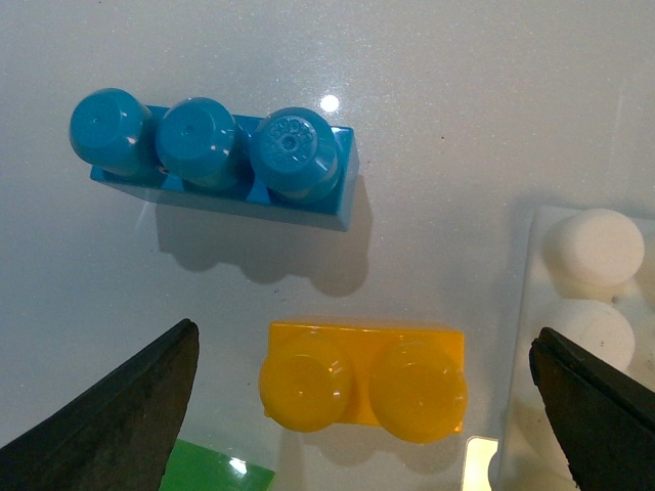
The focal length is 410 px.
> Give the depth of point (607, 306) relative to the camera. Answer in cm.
13.8 centimetres
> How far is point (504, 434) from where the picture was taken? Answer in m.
0.161 metres
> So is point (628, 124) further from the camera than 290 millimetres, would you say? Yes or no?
No
